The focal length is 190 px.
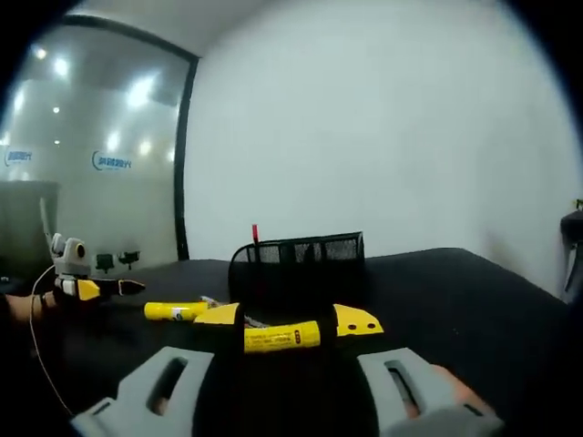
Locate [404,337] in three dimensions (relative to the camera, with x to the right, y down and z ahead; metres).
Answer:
(0.114, 0.119, 0.139)

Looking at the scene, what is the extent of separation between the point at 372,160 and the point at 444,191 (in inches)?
10.04

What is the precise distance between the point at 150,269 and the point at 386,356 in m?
0.91

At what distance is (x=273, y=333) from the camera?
16.2 cm

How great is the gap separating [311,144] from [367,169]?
21.2 cm

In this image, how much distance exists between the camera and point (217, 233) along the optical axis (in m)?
0.85

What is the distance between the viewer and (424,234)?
1.558ft

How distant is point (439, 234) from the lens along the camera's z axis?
1.481 ft

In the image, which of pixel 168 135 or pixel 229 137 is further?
pixel 168 135

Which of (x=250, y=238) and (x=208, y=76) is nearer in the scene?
(x=250, y=238)

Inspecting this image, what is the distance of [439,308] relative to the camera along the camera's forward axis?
0.542 feet

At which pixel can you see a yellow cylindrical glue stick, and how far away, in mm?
(281, 338), 158 mm

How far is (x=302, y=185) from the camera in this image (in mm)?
654

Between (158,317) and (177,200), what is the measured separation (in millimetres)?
907

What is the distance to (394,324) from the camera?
0.17m

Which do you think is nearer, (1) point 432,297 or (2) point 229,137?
(1) point 432,297

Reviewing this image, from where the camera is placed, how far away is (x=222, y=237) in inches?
32.70

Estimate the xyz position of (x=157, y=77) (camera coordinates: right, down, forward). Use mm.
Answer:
(-865, -915, 772)
